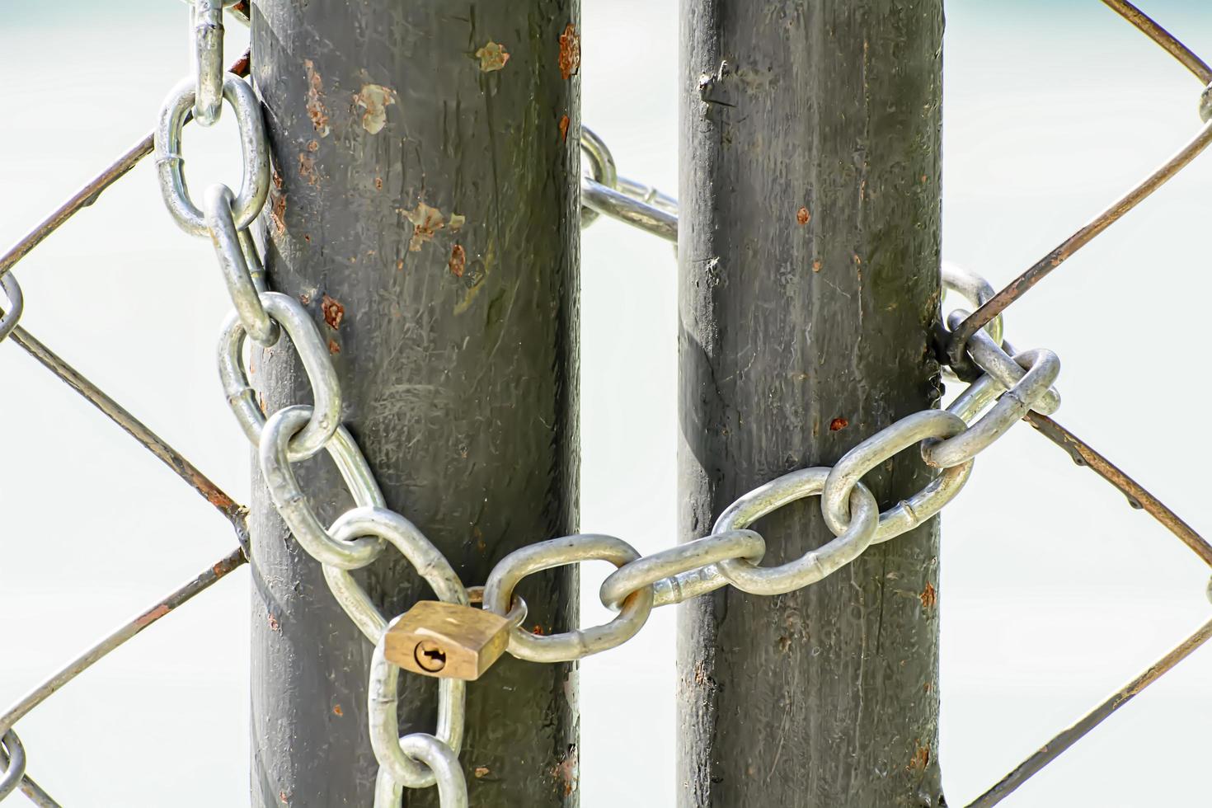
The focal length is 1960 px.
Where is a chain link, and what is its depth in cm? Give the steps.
Location: (247, 147)
Edge pixels: (206, 234), (224, 72)
Size in the image = sqrt((224 - 206)^2 + (234 - 72)^2) = 163 px
True size: about 3.3 cm
Distance from the camera = focal length * true size / size in the image = 1960 * 3.3 / 163 = 39.7 cm
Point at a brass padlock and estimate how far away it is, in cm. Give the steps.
Location: (446, 640)
Edge pixels: (384, 641), (508, 639)
Size in the image = sqrt((508 - 384)^2 + (641 - 639)^2) = 124 px
True size: about 2.4 cm
Distance from the camera = focal length * true size / size in the image = 1960 * 2.4 / 124 = 37.9 cm
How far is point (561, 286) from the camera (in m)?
0.42
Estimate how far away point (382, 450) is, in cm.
40.9
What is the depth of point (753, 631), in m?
0.45
